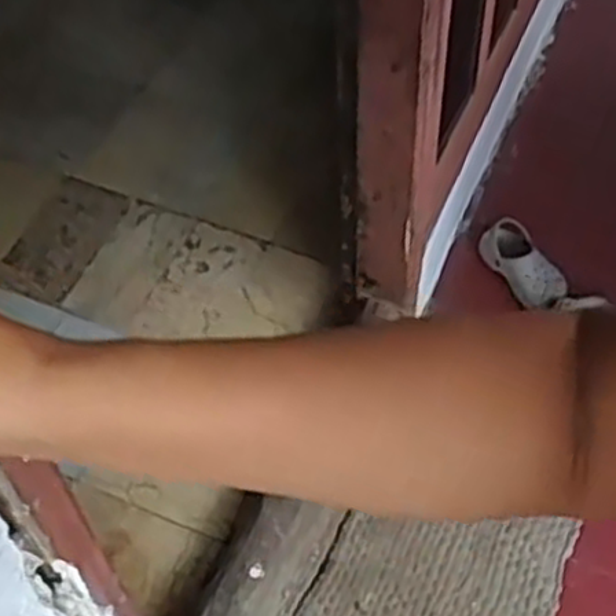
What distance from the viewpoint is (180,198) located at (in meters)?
2.189

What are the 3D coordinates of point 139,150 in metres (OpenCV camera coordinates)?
(-0.379, -0.353, 2.190)

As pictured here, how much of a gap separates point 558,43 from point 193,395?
215.9 cm

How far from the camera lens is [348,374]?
1.219 ft

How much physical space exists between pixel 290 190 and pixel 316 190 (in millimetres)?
60

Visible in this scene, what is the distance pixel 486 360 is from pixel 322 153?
1819 millimetres

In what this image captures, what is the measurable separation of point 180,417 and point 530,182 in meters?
1.717

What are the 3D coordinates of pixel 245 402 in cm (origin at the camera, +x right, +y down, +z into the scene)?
(-2.4, 3.6, 36.0)

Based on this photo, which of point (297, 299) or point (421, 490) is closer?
point (421, 490)

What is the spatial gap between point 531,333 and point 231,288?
148.3cm

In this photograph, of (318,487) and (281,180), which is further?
(281,180)

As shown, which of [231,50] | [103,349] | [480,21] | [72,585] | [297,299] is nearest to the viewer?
[103,349]

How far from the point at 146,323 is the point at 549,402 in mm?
1499

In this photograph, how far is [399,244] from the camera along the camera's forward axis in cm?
157.3

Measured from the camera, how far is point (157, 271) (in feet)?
6.307

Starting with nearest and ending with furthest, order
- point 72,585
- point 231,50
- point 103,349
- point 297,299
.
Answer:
point 103,349 → point 72,585 → point 297,299 → point 231,50

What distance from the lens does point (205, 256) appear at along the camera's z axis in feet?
6.346

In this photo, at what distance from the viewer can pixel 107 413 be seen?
34.6 cm

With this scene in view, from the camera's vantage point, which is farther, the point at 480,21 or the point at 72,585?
the point at 480,21

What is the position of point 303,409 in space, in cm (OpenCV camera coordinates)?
(-0.2, 3.9, 36.6)

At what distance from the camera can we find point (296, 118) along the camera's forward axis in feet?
7.036

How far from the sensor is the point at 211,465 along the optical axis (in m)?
0.373

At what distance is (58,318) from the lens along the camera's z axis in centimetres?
189.3
